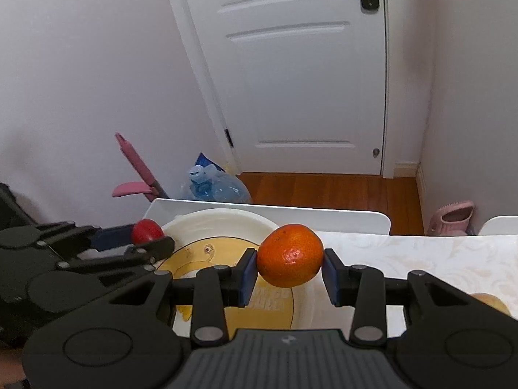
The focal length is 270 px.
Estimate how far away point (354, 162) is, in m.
1.31
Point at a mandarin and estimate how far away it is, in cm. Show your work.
Position in the image: (290, 255)
Opposite edges: (265, 280), (315, 234)
Size in the image = √((315 − 265)² + (280 − 234)²) = 68 px
Physical size ≈ 3.4 cm
Distance = focal length × physical size / size in the image = 270 × 3.4 / 68 = 13.5 cm
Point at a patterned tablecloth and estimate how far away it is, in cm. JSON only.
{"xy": [430, 258], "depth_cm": 23.7}
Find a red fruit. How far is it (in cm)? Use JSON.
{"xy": [147, 231], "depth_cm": 20.6}
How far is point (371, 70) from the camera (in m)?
0.95
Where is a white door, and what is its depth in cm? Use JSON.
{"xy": [302, 57], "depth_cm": 97.1}
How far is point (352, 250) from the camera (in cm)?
26.1
